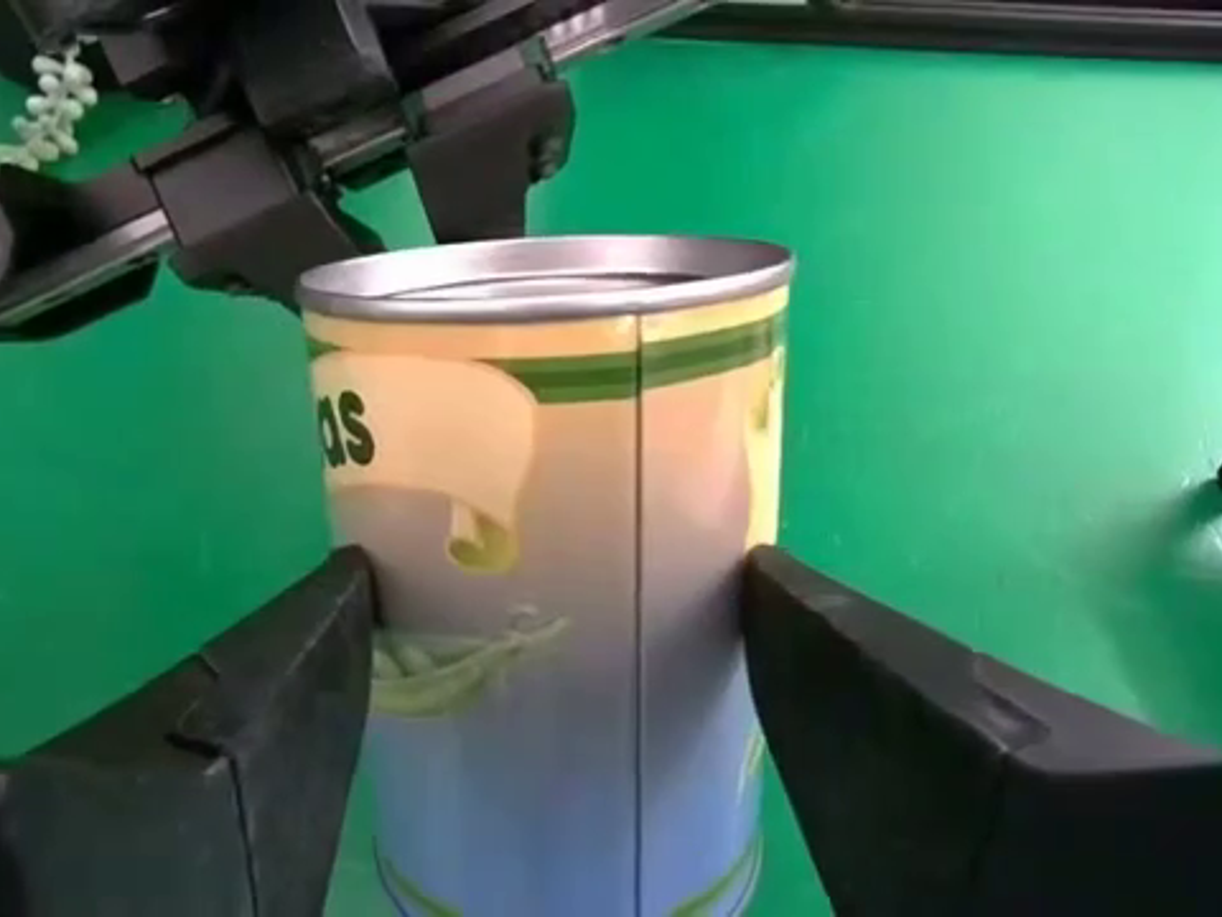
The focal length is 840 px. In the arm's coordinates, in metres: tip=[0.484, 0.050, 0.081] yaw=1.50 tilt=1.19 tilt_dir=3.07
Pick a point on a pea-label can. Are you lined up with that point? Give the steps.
Pea-label can: pixel (556, 561)
Spot straight below the gripper: (579, 593)
Offset right in the picture ≈ -0.005 m
Offset up in the picture ≈ -0.010 m (as if seen from straight overhead; perspective puts the point's pixel above the landing spot)
Picture right, in the arm's axes = (cos(yaw), sin(yaw)) = (cos(1.50), sin(1.50)) = (0.071, 0.997)
Picture up, in the arm's axes = (-sin(yaw), cos(yaw)) = (-0.997, 0.071)
Move = offset right × picture right + offset up × picture up = -0.005 × (0.071, 0.997) + (-0.010) × (-0.997, 0.071) = (0.010, -0.006) m
Target = tip + move = (0.484, 0.050) + (0.010, -0.006) = (0.494, 0.044) m
Length of the move = √(0.010² + (-0.006)²) = 0.012 m
Lined up (within 0.02 m)? 0.012 < 0.02, so yes
